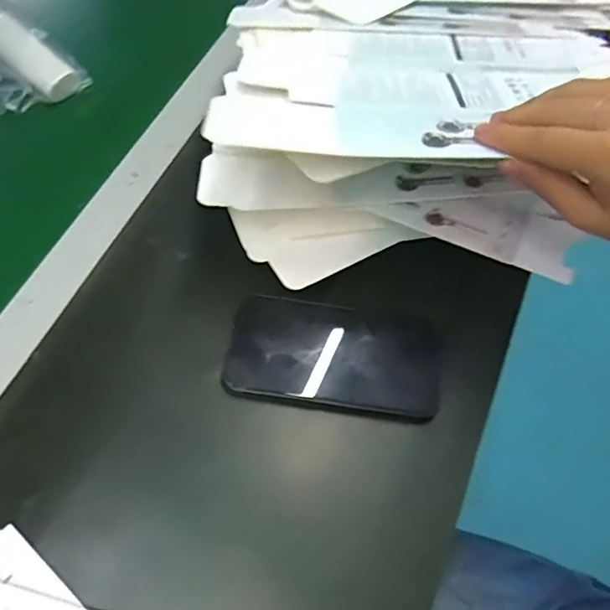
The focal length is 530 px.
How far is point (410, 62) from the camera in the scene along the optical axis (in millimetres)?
369

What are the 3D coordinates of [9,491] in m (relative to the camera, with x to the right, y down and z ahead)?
(-0.182, 0.115, 0.327)

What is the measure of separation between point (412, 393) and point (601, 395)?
319 millimetres

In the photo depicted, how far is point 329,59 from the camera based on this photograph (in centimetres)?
38.5

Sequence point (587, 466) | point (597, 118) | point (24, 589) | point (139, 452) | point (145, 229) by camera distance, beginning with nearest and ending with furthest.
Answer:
point (597, 118), point (24, 589), point (139, 452), point (145, 229), point (587, 466)

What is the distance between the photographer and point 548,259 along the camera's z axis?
0.347m

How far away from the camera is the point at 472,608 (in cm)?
44.6

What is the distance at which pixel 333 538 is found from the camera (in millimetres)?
340

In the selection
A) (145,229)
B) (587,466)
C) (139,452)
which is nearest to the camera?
(139,452)

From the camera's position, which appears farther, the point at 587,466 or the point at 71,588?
the point at 587,466

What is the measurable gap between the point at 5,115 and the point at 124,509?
360 millimetres

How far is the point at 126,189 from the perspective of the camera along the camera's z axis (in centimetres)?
42.3

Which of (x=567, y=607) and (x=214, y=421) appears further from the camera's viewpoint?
(x=567, y=607)

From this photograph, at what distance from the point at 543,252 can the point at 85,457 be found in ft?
1.076

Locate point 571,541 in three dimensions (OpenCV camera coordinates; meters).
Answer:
(0.319, 0.284, 0.638)

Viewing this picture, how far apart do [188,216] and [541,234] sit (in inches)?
10.01

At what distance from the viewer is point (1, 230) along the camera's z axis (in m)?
0.436

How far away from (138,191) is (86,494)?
22.5cm

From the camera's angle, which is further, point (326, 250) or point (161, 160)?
point (161, 160)

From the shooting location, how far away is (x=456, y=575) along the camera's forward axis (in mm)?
467

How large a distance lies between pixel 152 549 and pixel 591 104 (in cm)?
34.7

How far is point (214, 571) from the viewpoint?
1.068ft

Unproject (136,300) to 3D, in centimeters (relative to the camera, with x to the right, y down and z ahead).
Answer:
(-12.5, -0.3, 39.4)
